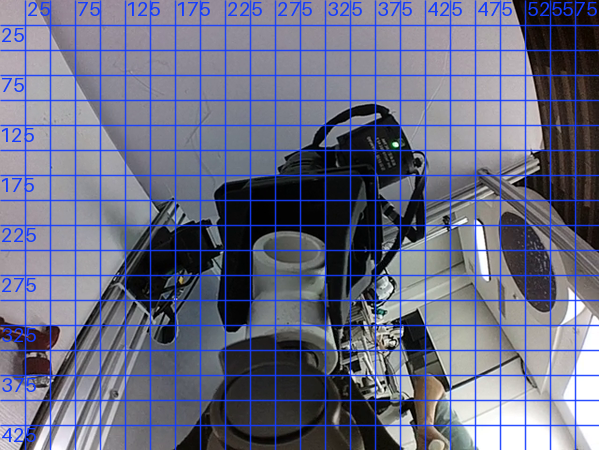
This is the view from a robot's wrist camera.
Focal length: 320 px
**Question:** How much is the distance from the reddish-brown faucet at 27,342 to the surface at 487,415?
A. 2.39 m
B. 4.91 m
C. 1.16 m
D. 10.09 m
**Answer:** B

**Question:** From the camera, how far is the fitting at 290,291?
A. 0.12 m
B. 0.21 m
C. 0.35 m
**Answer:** A

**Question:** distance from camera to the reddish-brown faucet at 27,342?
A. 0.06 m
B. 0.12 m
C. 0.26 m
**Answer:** C

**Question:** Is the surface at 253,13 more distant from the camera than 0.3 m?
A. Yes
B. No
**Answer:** A

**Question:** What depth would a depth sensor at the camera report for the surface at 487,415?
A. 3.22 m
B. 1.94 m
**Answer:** A

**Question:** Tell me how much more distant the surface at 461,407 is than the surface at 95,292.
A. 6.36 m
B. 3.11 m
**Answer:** B

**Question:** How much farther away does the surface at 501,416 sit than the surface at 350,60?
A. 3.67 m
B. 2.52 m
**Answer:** B

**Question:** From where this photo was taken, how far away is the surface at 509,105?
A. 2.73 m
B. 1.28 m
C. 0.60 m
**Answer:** C

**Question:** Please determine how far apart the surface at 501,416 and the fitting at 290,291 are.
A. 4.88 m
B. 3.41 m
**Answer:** A

